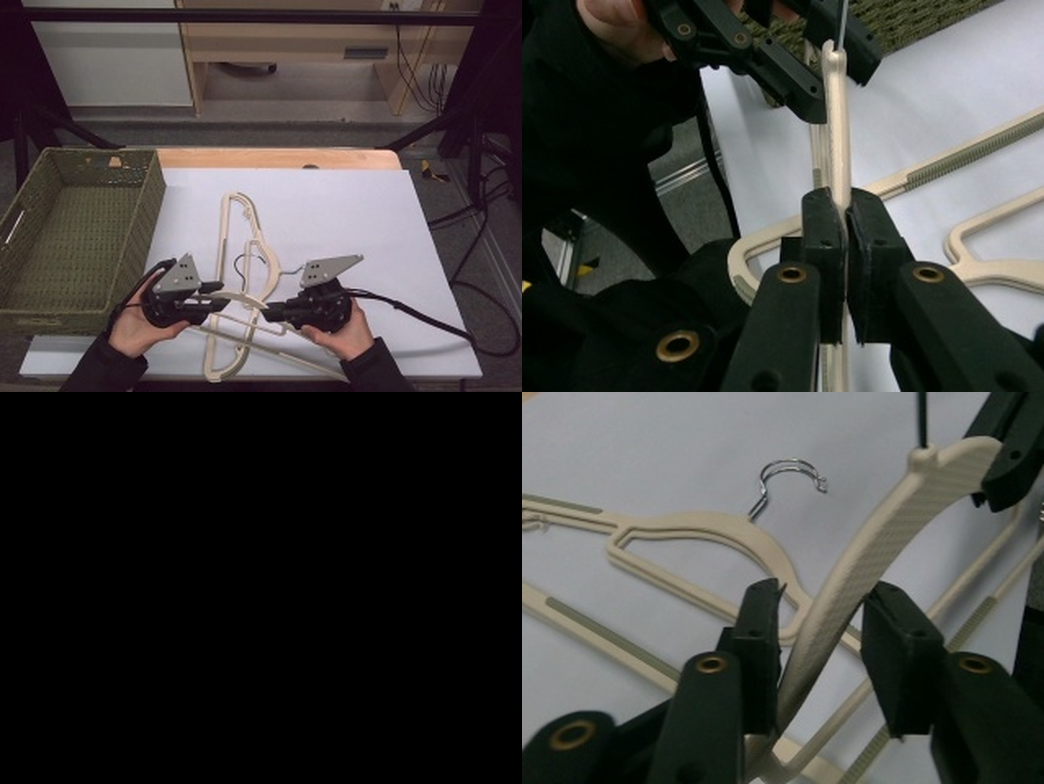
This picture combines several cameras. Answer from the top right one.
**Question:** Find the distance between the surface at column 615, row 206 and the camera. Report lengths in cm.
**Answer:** approximately 45.1 centimeters

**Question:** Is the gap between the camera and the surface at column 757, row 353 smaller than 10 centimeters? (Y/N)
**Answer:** Y

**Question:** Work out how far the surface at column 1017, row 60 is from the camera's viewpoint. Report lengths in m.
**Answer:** approximately 0.278 meters

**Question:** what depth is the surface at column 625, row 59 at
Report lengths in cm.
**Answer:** approximately 23.8 centimeters

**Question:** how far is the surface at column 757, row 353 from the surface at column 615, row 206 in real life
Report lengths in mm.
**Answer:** approximately 447 millimeters

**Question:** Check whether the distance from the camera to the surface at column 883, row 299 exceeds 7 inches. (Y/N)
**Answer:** N

